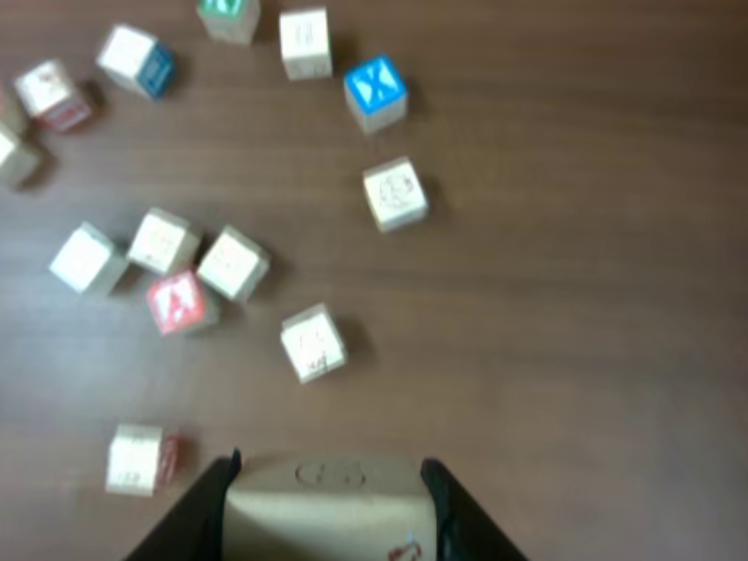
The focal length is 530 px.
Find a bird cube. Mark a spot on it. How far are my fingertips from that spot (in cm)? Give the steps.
Where the fingertips would meet: pixel (328, 483), depth ~ 9.5 cm
Bird cube: pixel (375, 88), depth ~ 32.7 cm
Ahead = object depth - fingertip depth = 32.7 - 9.5 = 23.2 cm
Right of the fingertips ~ 2.9 cm
Down from the fingertips ~ -16.1 cm
Distance = sqrt(ahead**2 + right**2 + down**2) = sqrt(23.2**2 + 2.9**2 + (-16.1)**2) = 28.4 cm
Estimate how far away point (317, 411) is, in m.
0.336
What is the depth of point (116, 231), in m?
0.365
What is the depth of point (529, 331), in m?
0.329
